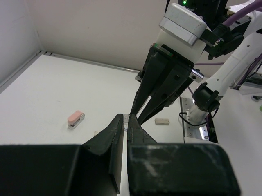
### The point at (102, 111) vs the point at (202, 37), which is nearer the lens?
point at (202, 37)

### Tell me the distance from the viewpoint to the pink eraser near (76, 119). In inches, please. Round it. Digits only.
21

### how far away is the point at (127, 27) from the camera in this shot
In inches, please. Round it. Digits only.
29

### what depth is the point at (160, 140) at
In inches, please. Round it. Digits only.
22

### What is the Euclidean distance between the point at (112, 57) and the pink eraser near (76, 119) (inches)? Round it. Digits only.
18

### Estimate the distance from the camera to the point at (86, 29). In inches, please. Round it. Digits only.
30

